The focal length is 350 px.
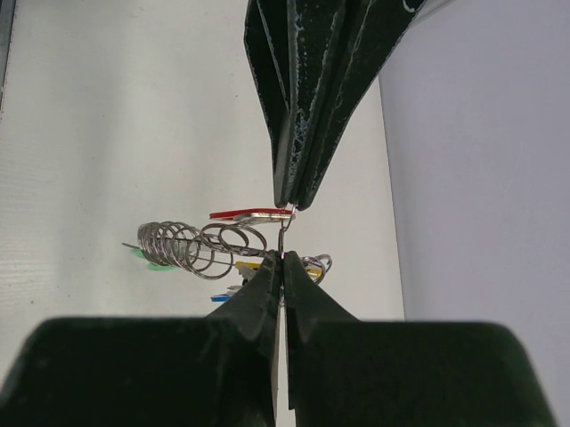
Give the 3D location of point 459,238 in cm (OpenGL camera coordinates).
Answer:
(35.1, -4.7, -70.1)

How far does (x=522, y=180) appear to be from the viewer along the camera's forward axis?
0.63 metres

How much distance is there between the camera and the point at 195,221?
1.460ft

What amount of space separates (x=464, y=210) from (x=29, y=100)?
0.72 meters

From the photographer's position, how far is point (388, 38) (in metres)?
0.10

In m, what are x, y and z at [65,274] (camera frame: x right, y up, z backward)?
(-0.217, -0.058, -0.337)

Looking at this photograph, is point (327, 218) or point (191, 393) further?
point (327, 218)

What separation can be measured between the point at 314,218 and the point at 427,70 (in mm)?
473

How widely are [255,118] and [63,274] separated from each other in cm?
34.4

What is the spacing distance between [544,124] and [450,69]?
23.0cm

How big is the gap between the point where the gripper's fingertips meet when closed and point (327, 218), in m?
0.48

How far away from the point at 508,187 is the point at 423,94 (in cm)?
28.7

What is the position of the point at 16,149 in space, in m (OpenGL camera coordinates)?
(-0.259, 0.064, -0.329)

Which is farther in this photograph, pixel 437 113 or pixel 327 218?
pixel 437 113

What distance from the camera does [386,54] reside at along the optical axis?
0.346 feet

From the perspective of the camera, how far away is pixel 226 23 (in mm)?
544

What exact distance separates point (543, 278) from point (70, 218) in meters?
0.72

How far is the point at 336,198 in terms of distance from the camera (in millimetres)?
655

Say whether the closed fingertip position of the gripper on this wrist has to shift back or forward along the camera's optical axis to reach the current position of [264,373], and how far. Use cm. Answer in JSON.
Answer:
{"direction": "back", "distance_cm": 9.5}

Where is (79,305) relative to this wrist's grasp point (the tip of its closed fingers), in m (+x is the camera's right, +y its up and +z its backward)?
(-0.204, -0.071, -0.192)

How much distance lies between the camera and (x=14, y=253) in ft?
1.03

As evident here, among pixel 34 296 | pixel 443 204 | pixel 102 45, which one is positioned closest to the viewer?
pixel 34 296

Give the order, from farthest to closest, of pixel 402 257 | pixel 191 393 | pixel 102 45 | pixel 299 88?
pixel 402 257, pixel 102 45, pixel 299 88, pixel 191 393

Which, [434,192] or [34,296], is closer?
[34,296]

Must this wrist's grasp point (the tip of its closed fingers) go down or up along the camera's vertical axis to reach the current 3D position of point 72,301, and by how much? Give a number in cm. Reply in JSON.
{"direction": "down", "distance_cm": 6.6}

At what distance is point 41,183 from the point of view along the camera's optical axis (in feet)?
1.11

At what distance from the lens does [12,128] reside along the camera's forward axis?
0.33m
